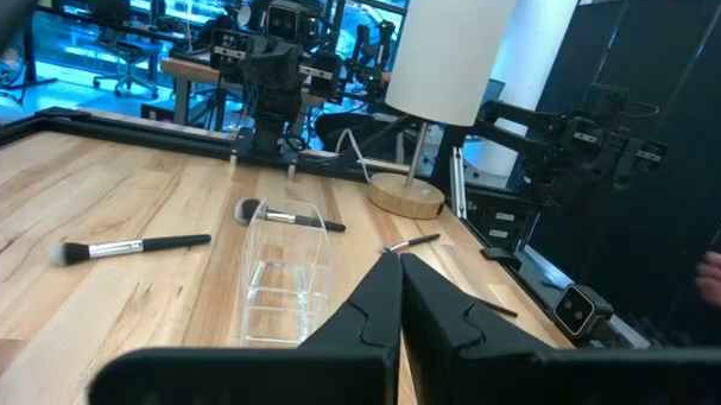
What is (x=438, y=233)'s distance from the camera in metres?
0.63

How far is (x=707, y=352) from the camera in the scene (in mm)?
35

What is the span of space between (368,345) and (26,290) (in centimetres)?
39.2

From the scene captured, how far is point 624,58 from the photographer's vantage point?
2268 mm

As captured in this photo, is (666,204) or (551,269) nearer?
(666,204)

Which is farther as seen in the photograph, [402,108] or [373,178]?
[373,178]

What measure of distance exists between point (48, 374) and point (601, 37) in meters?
3.03

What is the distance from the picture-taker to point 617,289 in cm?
219.2

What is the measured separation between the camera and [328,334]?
63 mm

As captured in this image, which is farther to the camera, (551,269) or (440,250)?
(551,269)

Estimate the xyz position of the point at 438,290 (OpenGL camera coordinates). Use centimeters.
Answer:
(1.6, -1.8, -8.1)

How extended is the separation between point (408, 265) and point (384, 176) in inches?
26.14

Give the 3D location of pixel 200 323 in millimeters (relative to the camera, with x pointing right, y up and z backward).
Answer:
(-140, -106, -336)

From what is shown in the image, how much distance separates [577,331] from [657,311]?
6.783 ft

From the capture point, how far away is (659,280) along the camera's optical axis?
196.5 centimetres

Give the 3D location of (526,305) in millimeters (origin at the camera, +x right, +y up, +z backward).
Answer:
(213, -133, -487)

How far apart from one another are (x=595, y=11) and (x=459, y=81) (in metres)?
2.59

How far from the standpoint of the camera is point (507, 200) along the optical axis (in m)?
0.87

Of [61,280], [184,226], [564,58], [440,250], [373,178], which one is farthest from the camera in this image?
[564,58]

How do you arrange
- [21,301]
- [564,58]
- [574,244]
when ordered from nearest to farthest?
[21,301] < [574,244] < [564,58]

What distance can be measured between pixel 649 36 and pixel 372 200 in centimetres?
234.3

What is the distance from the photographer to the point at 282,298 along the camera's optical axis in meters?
0.39

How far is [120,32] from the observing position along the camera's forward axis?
358.1 centimetres
